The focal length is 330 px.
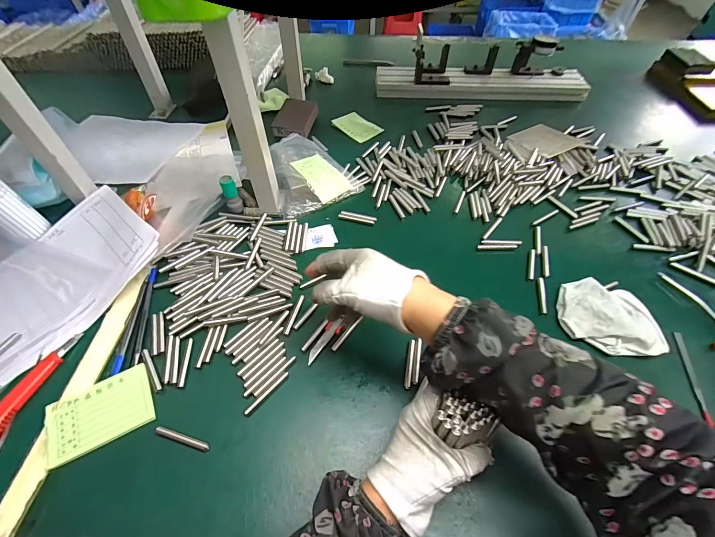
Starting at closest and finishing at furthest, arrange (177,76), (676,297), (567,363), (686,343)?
(567,363) < (686,343) < (676,297) < (177,76)

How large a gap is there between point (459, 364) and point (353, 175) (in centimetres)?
43.2

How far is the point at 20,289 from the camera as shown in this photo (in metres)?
0.44

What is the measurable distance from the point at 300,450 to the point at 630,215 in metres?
0.61

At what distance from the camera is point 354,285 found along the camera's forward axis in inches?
10.97

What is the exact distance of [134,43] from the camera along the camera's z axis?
0.66 m

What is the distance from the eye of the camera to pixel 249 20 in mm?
1011

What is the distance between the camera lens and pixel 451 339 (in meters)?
0.25

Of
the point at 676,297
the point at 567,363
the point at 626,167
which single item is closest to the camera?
the point at 567,363

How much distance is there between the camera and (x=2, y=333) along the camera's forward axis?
1.339 feet

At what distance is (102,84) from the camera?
999mm

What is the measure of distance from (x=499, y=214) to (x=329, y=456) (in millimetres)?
432

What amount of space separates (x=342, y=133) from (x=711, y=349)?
0.67m

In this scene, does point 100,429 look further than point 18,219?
No

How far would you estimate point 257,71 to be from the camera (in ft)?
2.59

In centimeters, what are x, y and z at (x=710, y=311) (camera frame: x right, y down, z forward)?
(45.3, 5.5, 42.4)

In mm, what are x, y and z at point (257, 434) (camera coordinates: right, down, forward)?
(-102, 170, 338)

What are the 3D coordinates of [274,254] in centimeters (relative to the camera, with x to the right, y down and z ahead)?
(-12.0, -2.0, 47.9)

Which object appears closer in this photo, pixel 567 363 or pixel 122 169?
pixel 567 363

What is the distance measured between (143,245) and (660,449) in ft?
1.75

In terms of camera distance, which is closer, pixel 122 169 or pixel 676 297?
pixel 676 297

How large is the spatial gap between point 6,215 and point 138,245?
216 mm

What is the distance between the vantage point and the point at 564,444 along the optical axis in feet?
0.74
